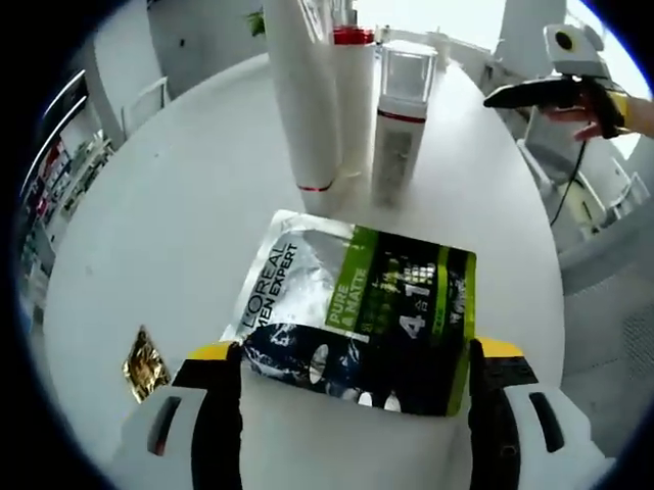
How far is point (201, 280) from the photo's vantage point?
0.141 m

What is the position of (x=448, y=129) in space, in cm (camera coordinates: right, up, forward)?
(14.0, 17.1, 24.6)

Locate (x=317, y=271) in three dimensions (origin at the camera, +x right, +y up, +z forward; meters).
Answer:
(-0.020, -0.014, 0.141)

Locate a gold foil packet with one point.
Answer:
(143,362)

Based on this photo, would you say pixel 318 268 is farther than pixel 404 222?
No

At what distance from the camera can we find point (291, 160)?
0.119m

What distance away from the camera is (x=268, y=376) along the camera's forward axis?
0.108 m

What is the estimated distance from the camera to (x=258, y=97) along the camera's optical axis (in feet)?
1.066

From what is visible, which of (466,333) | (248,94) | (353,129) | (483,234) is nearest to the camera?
(466,333)

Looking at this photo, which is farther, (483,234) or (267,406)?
(483,234)

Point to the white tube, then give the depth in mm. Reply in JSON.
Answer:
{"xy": [305, 97], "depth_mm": 80}

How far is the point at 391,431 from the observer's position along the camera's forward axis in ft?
0.304

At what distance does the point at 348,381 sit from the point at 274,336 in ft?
0.171

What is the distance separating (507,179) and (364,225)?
0.636ft

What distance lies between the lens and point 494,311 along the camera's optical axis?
0.416 ft

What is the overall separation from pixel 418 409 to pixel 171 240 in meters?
0.248

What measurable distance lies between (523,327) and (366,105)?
0.205 metres

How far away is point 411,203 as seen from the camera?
17.4 centimetres

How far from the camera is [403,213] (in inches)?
6.62
